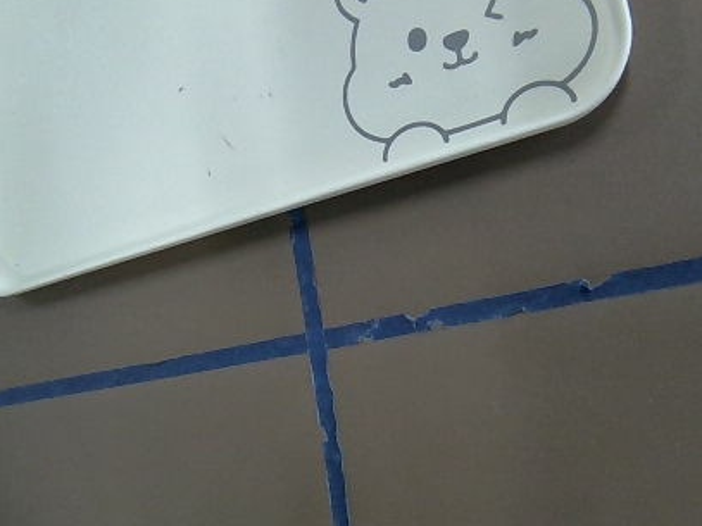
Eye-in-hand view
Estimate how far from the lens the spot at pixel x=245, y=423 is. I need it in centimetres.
39.2 cm
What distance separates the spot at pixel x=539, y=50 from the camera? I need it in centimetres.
34.3 cm
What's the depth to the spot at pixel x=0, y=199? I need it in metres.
0.474 m
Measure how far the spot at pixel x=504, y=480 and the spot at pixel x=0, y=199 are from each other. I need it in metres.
0.331 m
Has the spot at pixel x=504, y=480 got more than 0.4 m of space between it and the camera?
no
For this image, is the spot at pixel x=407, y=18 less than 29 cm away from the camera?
no
